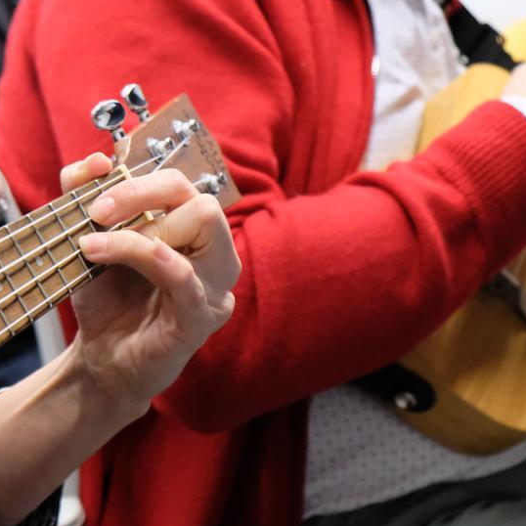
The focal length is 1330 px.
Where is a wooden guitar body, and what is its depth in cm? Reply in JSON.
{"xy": [488, 332], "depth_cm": 97.8}
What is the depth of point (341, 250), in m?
0.848
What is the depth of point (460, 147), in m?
0.896
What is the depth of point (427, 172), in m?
0.890
